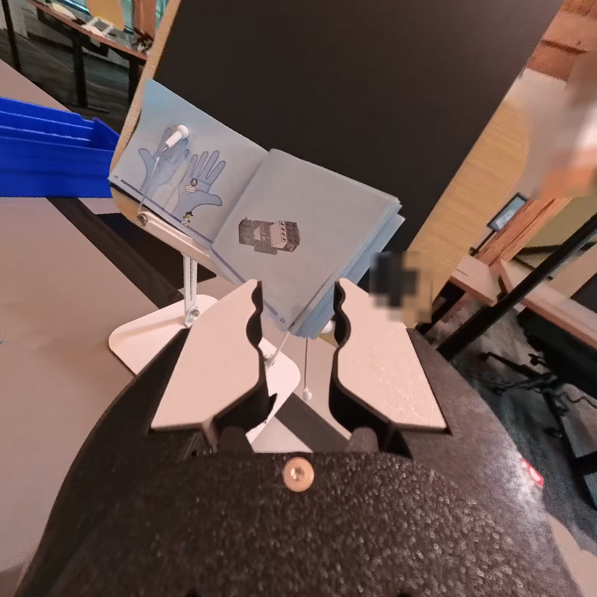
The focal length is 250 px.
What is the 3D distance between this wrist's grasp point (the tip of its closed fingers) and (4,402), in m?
0.305

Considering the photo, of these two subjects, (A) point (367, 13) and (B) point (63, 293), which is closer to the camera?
(A) point (367, 13)

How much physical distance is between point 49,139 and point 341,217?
0.764 m

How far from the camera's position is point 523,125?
0.189 m

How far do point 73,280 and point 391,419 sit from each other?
461 mm

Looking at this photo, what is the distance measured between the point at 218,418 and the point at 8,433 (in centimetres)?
29.2

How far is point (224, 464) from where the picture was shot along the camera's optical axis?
51 millimetres

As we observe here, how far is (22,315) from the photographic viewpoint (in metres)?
0.297

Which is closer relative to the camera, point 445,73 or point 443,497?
point 443,497

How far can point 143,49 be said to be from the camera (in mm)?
2485

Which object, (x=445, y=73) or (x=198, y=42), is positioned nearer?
(x=445, y=73)

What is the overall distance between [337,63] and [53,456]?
1.352 feet

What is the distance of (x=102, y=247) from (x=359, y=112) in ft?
1.486

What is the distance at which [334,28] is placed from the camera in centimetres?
20.4

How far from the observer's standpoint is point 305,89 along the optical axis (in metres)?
0.212

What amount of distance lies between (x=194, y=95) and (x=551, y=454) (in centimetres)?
245.5

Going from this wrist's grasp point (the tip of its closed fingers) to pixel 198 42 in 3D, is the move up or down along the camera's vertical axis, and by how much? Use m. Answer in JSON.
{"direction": "up", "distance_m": 0.221}

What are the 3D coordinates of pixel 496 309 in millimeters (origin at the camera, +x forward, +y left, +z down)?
(1128, -891, 48)

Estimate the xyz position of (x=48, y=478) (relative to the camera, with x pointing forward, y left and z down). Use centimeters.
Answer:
(20.7, 20.7, 14.9)

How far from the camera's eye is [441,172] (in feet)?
0.661

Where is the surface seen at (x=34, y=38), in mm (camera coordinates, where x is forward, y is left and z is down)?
(4509, 4755, -4688)

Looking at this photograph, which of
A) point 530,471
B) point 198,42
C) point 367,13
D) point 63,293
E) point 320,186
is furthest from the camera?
point 530,471

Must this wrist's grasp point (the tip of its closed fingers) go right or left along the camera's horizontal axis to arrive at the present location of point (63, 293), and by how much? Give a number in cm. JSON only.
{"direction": "left", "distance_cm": 31.7}

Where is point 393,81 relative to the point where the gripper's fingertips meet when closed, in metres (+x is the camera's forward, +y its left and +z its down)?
(0.057, -0.076, -0.165)

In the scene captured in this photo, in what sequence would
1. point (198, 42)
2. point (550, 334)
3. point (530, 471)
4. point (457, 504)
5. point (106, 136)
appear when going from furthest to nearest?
1. point (550, 334)
2. point (106, 136)
3. point (530, 471)
4. point (198, 42)
5. point (457, 504)

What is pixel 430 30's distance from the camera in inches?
7.61

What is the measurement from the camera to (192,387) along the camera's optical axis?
7.1 cm
